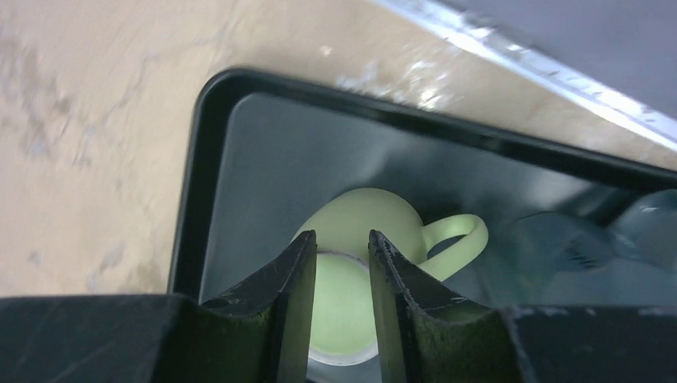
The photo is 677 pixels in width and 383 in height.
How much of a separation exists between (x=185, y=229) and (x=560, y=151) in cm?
25.7

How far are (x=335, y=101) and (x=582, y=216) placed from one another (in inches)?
6.81

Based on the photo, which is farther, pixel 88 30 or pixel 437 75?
pixel 88 30

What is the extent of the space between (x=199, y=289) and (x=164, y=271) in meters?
0.038

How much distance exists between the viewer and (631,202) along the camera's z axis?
0.683 ft

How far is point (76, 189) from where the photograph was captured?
1.014 feet

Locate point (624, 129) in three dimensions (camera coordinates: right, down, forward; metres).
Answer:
(0.168, -0.040, 0.205)

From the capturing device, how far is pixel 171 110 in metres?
0.273

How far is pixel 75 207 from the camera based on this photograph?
0.312m

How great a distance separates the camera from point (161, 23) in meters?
0.263

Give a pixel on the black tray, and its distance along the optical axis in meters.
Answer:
[188,207], 0.258 meters

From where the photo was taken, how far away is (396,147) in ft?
0.775

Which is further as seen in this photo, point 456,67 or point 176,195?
point 176,195

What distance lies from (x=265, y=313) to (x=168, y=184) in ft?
0.837

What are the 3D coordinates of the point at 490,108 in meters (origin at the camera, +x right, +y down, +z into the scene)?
(0.093, -0.056, 0.220)

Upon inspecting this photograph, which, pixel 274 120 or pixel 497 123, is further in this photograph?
pixel 274 120

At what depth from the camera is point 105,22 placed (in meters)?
0.275

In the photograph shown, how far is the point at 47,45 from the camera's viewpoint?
291mm
